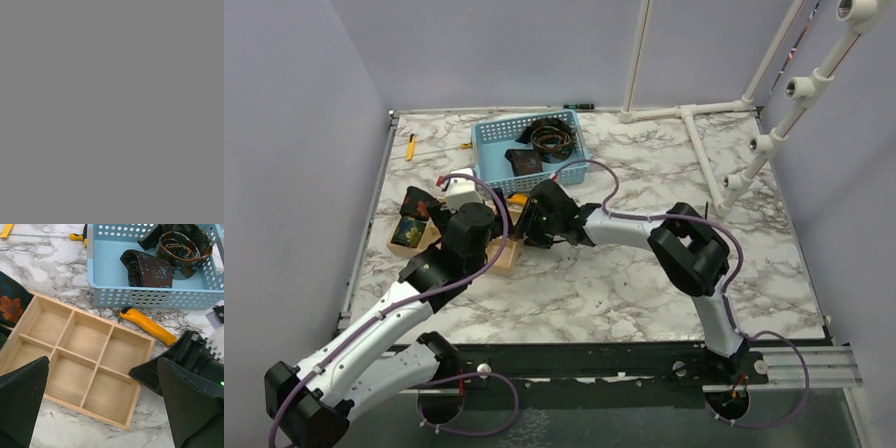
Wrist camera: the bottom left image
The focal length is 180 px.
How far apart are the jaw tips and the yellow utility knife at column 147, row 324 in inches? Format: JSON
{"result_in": 9.5}

